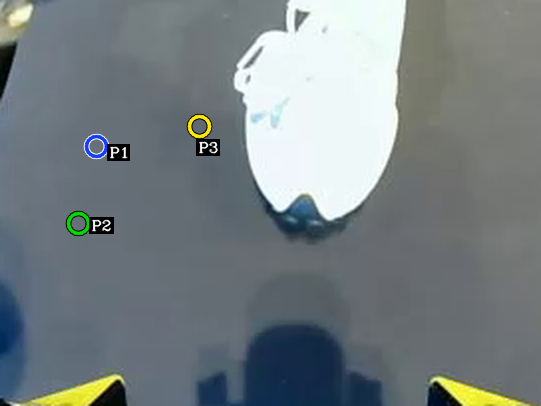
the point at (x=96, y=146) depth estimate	33 centimetres
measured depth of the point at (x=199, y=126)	32 centimetres
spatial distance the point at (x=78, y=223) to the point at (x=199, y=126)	13 centimetres
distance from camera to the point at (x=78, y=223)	31 centimetres
